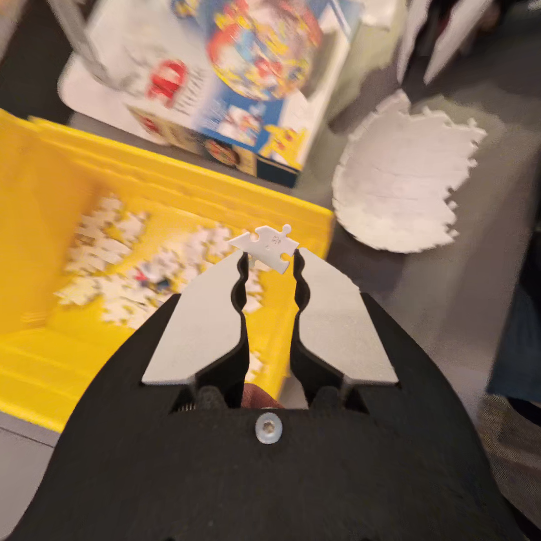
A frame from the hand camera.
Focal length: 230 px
[request] Quick one: depth of the yellow plastic bin at column 181, row 187?
[reply] 20.7 cm
[request] delta depth point column 529, row 394 vs point column 184, row 392?
[reply] 23.2 cm
[request] Say how far point column 263, row 139 is from the yellow plastic bin at column 181, row 187.
[reply] 9.5 cm
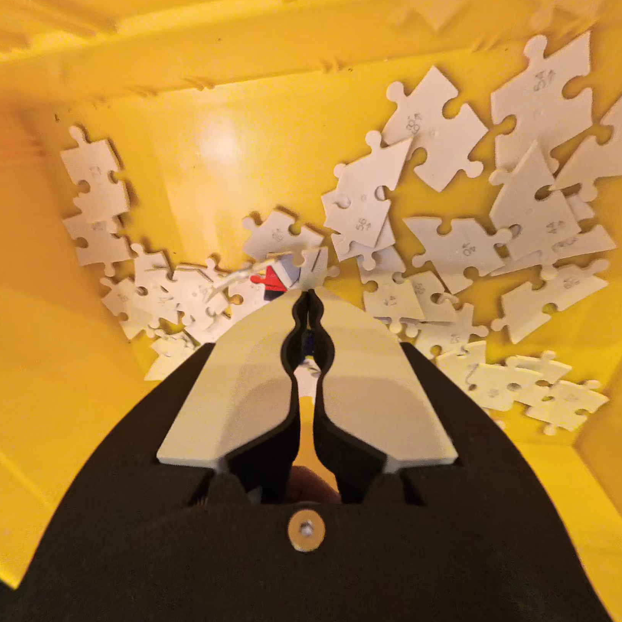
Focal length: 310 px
[request] Quick one: depth of point column 71, row 614?
[reply] 4.0 cm
[request] Say how far point column 478, row 33 is from the yellow bin at column 41, row 346.
[reply] 20.7 cm
